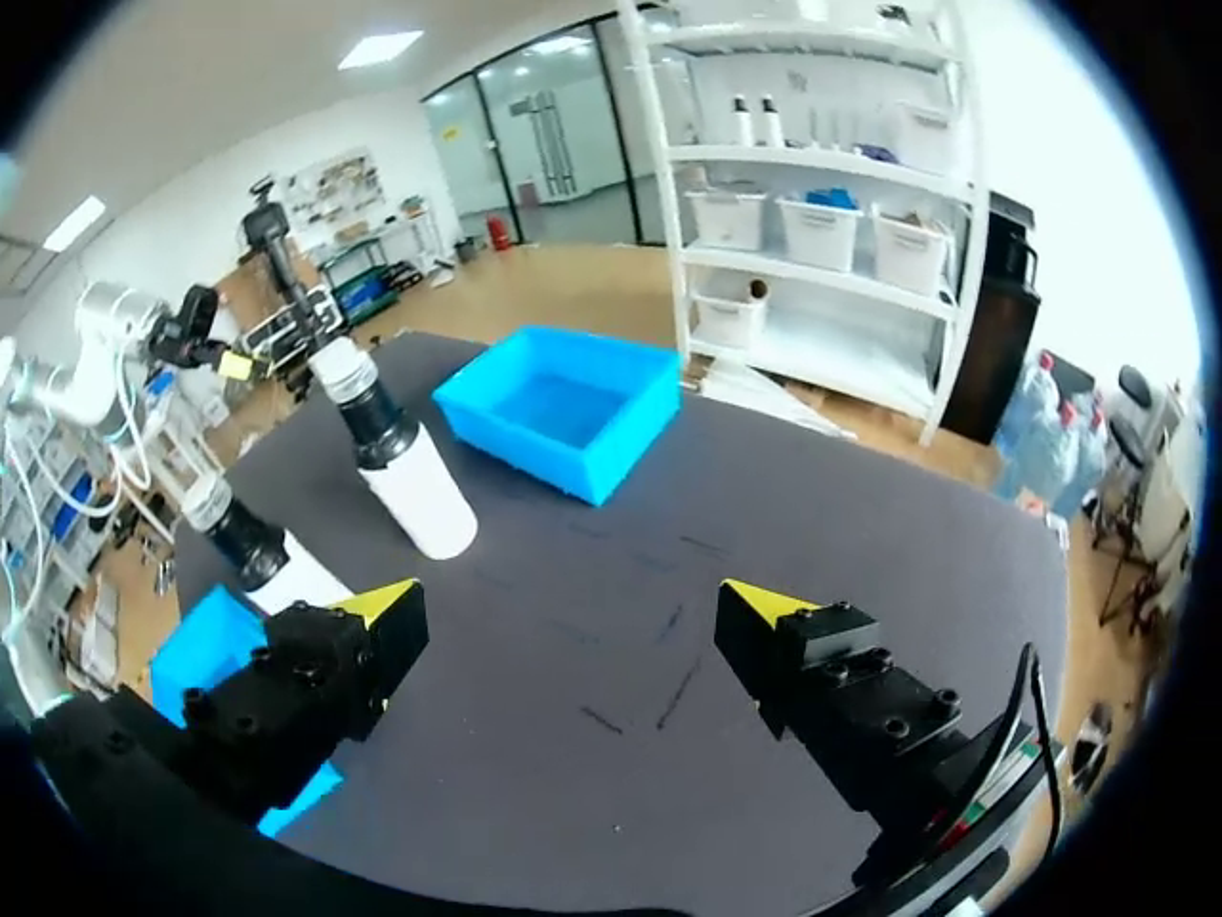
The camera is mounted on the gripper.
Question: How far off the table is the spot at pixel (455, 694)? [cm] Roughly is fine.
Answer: 0

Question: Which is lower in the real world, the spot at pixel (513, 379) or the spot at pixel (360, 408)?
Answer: spot at pixel (513, 379)

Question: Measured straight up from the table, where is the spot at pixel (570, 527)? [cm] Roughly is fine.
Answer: 0

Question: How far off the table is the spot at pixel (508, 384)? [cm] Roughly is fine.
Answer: 2

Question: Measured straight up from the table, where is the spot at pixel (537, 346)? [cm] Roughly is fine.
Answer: 5

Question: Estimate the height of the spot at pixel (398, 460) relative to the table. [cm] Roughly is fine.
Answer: 12

